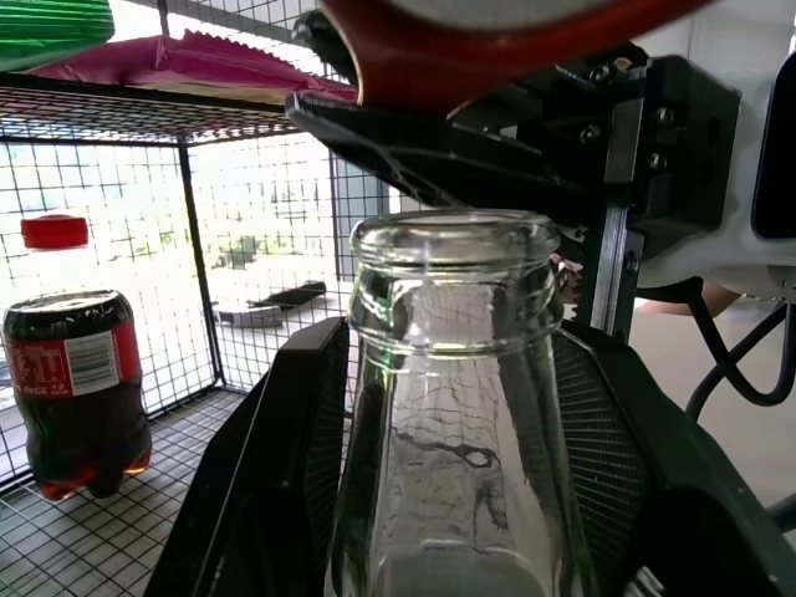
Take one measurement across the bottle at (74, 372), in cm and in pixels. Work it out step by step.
Actual size ≈ 15.7 cm
Opposite edges: (52, 216), (92, 494)
Size in pixels = √((92 - 52)² + (494 - 216)²) = 281 px
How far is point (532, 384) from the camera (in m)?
0.072
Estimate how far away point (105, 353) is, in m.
0.260
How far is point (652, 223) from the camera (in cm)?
10.8
